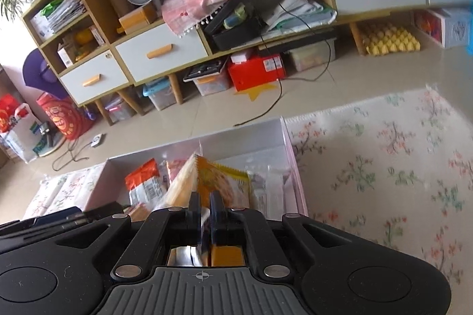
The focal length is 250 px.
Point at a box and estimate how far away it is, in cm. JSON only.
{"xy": [258, 71], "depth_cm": 96.8}
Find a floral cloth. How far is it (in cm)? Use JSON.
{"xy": [386, 168], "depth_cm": 21.0}
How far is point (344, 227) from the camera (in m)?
0.191
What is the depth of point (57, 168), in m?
1.227
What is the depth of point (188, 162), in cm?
23.2
